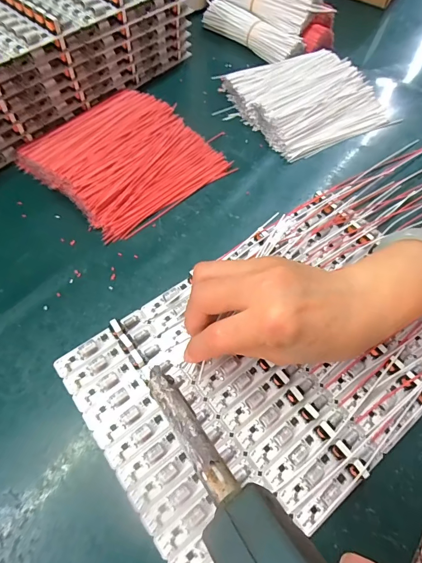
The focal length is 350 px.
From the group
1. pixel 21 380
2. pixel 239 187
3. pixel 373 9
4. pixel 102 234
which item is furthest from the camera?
pixel 373 9

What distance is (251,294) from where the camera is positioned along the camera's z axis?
203 millimetres

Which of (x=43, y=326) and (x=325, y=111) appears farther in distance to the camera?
(x=325, y=111)

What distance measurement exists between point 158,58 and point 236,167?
18.6 cm

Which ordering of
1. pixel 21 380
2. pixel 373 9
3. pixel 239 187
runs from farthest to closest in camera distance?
1. pixel 373 9
2. pixel 239 187
3. pixel 21 380

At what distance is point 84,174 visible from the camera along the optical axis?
0.32 metres

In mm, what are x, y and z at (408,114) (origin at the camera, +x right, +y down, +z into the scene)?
(238, -201, 420)

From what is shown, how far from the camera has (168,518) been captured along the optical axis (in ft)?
0.72

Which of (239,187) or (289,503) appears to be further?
(239,187)

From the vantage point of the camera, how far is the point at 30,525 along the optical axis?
0.705ft

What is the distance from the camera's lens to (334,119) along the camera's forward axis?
1.307 feet

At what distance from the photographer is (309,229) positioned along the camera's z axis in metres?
0.33

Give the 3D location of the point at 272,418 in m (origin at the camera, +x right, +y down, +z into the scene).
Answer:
(0.043, 0.095, 0.243)

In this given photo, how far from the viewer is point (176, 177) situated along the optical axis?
13.84 inches

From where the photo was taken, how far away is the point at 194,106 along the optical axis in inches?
16.28

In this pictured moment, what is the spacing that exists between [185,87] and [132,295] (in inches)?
11.25

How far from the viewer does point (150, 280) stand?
0.30 m

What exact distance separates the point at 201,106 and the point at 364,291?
0.31 m

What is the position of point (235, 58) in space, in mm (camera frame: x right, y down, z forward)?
(33, -299, 469)

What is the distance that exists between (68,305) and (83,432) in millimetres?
99

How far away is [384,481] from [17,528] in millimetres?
235

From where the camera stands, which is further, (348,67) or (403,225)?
(348,67)

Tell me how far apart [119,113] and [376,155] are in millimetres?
282
